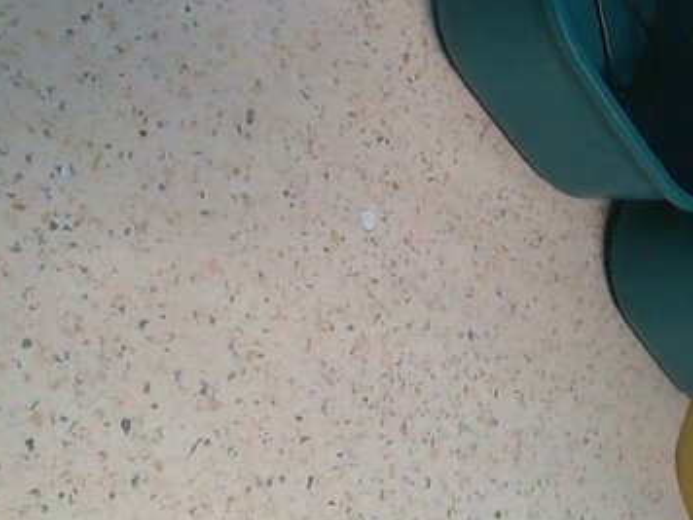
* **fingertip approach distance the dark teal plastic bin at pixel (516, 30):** 207 mm.
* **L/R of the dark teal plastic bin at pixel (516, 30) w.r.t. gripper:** Right.
